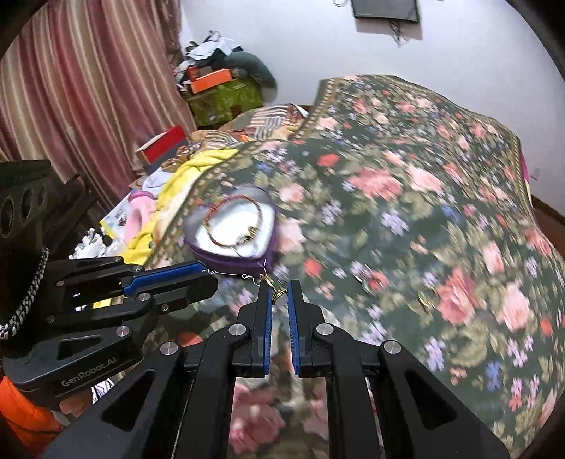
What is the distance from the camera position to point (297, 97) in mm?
1456

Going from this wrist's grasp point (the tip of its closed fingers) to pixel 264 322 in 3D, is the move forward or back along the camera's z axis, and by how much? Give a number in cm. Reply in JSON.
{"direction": "back", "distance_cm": 4.6}

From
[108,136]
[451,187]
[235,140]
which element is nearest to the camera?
[451,187]

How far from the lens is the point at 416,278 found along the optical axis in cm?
17.4

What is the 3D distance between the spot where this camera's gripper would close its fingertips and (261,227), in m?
0.093

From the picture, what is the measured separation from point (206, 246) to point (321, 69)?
1556 mm

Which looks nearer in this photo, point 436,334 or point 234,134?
point 436,334

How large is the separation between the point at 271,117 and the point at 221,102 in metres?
0.608

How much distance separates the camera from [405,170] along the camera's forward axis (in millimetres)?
242

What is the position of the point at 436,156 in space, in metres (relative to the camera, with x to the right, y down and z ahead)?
(0.298, -0.142, 0.303)

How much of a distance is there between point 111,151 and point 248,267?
1.657m

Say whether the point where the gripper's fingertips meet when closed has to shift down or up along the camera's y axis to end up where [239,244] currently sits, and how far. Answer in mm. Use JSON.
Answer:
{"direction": "up", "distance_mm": 26}

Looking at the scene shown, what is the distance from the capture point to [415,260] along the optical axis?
180 mm

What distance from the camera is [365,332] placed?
0.154 metres

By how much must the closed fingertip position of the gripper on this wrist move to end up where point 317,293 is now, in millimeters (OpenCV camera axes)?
(36, 16, 55)

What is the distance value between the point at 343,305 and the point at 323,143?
9.98 inches

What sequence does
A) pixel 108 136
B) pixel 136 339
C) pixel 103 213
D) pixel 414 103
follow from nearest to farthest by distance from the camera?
pixel 136 339 < pixel 414 103 < pixel 108 136 < pixel 103 213

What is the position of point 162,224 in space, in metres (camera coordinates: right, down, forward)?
(-0.198, -0.016, 0.349)

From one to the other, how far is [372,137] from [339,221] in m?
0.383

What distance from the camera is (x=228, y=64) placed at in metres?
1.167

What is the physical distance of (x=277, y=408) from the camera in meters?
0.123

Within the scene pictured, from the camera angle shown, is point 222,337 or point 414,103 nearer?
point 222,337

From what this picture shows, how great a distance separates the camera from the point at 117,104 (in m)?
1.103

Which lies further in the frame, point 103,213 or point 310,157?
point 103,213

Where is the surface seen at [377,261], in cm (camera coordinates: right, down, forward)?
(9.9, 2.7, 19.4)

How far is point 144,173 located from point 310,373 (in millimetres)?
1801

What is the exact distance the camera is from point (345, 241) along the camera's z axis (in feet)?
0.700
